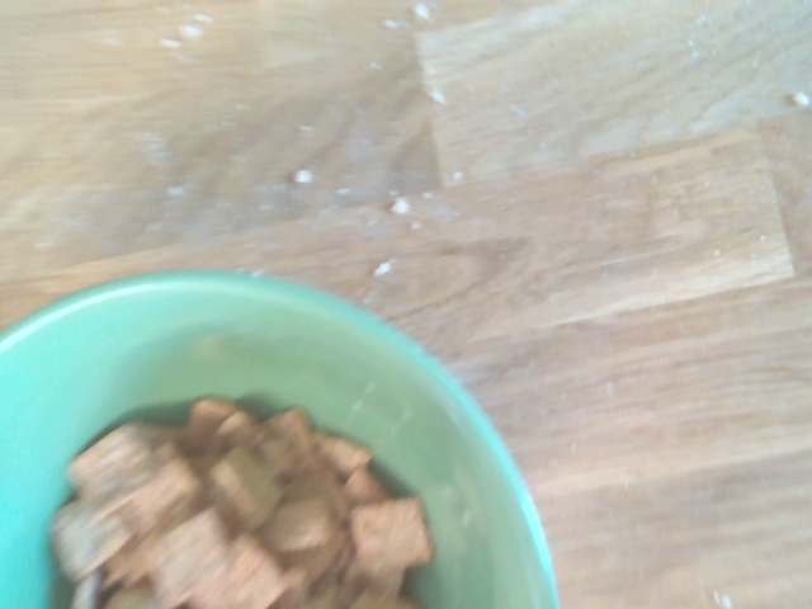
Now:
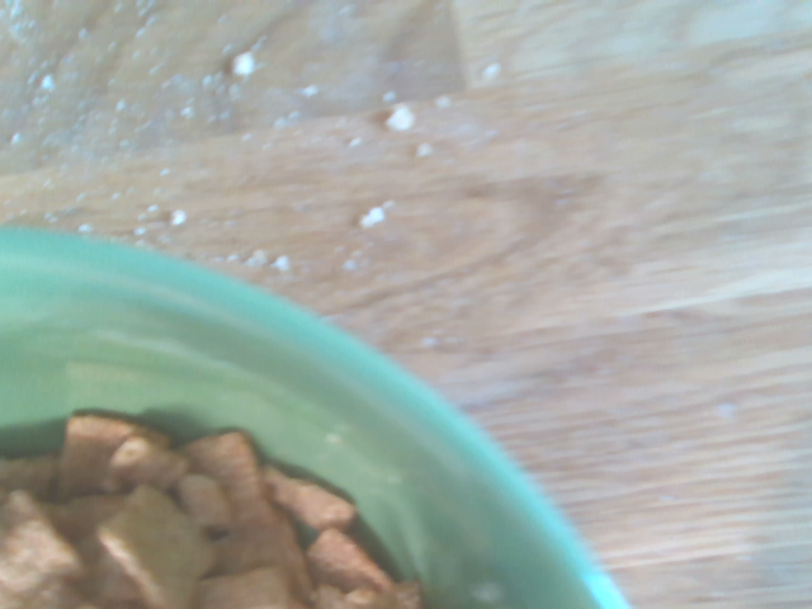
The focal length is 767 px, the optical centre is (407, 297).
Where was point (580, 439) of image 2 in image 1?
[519, 409]
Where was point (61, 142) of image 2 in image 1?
[184, 227]
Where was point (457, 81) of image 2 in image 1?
[436, 183]
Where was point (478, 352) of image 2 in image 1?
[452, 353]
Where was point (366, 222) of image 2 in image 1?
[377, 273]
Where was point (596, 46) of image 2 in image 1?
[520, 159]
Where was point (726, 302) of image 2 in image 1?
[608, 317]
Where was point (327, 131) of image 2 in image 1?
[353, 215]
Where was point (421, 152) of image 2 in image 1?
[414, 227]
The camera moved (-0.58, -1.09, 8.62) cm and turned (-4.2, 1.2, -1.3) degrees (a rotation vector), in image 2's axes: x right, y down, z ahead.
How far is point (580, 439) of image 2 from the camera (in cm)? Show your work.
Match in image 1: (519, 409)
Lens distortion: small
Corrected for the turn = (519, 409) rotated by (4.2, -1.2, 1.3) degrees = (500, 354)
Shift in y = 354 - 439 = -85 px
Pixels from centre = 354 - 297 = 57 px
Depth = (focal length · move down - pixels from centre · move ahead) / shift = (767 · (-1.09) - 57 · 8.62) / (-85) = (-836.03 - 491.34) / (-85) = -1327.37 / (-85) = 15.6 cm
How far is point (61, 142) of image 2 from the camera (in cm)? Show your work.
Match in image 1: (184, 227)
Lens distortion: small
Corrected for the turn = (184, 227) rotated by (4.2, -1.2, 1.3) degrees = (167, 164)
Shift in x = 167 - 61 = 106 px
Pixels from centre = 167 - 407 = -240 px
Depth = (focal length · move right - pixels from centre · move ahead) / shift = (767 · (-0.58) - (-240) · 8.62) / 106 = (-444.86 - (-2068.8)) / 106 = 1623.94 / 106 = 15.3 cm
